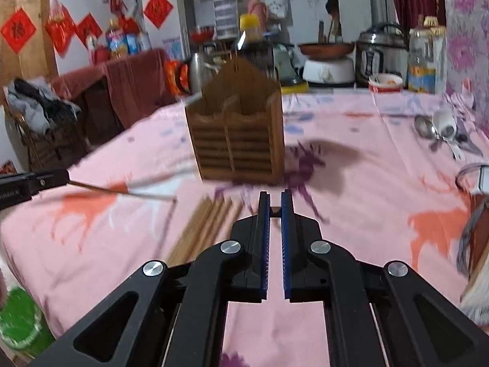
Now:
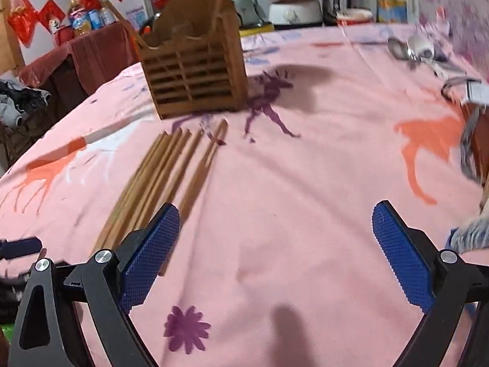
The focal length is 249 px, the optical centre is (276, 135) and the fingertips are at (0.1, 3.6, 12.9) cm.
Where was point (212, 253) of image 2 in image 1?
[251, 315]
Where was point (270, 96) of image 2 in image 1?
[304, 174]
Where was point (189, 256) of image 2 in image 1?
[234, 317]
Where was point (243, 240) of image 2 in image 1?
[277, 307]
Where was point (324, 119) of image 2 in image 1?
[350, 206]
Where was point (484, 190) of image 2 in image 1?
[468, 282]
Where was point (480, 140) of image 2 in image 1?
[478, 234]
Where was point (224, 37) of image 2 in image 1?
[270, 122]
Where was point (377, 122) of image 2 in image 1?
[395, 212]
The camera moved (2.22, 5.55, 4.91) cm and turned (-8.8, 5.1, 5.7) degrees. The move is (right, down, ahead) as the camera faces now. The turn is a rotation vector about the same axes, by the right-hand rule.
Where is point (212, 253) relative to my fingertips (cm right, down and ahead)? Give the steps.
Match in image 1: (251, 315)
Lens distortion: too large to triangulate
Depth by eye ≈ 16.1 cm
Right of the camera ≈ -4.6 cm
Down from the camera ≈ 8.5 cm
Offset = (right, down, depth) - fingertips = (-4.6, 8.5, 16.1) - (0.1, 3.6, 12.9) = (-4.7, 4.9, 3.2) cm
If I closed now, would that point be between the fingertips? no
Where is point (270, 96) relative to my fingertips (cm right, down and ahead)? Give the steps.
Match in image 1: (304, 174)
Lens distortion: small
Corrected for the turn = (304, 174) rotated by (8.8, -5.1, -5.7) degrees = (283, 134)
Parallax in y = 134 - 96 = 38 px
Pixels from centre = 134 - 135 = -1 px
Depth = (focal length × move down - pixels from centre × move ahead) / parallax = (249 × 5.55 - (-1) × 4.91) / 38 = (1381.95 - (-4.91)) / 38 = 1386.86 / 38 = 36.5 cm
Right of the camera = (x - centre x) × depth / focal length = (270 - 276) × 36.5 / 249 = -0.9 cm
Down from the camera = (y - centre y) × depth / focal length = (96 - 135) × 36.5 / 249 = -5.7 cm
Offset = (right, down, depth) - fingertips = (-0.9, -5.7, 36.5) - (0.1, 3.6, 12.9) = (-1.0, -9.3, 23.6) cm
If I closed now, would that point be between the fingertips? no
